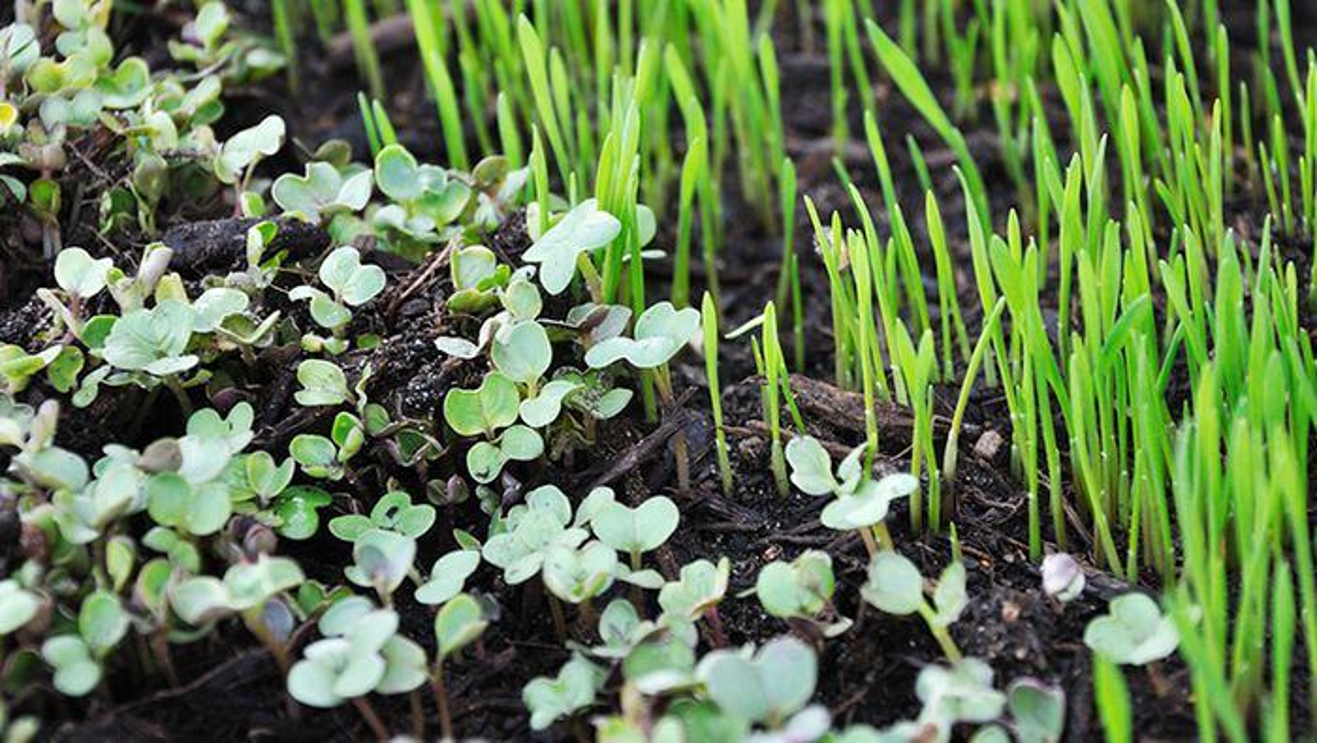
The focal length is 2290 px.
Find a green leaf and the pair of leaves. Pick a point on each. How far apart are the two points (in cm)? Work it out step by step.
Green leaf: pixel (762, 679), depth ≈ 30.7 cm
Pair of leaves: pixel (909, 589), depth ≈ 33.0 cm
Gap across the image ≈ 2.4 cm
Depth gap = 33.0 − 30.7 = 2.3 cm
Distance = √(gap across the image² + depth gap²) = √(2.4² + 2.3²) = 3.3 cm
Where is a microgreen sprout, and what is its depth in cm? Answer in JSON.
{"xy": [847, 488], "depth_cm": 34.6}
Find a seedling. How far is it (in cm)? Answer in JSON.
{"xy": [239, 597], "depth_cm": 32.1}
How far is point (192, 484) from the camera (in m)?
0.33
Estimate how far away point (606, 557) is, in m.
0.34
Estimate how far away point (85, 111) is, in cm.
40.5
